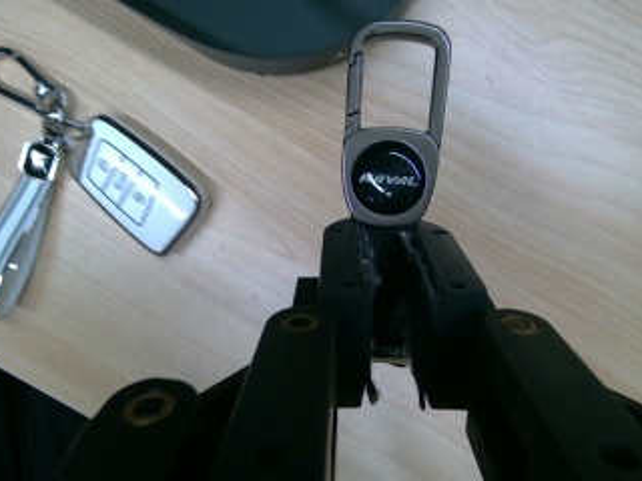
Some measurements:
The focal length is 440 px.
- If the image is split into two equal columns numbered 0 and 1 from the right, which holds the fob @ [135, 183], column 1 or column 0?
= column 1
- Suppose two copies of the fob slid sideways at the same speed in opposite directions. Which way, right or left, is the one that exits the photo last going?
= right
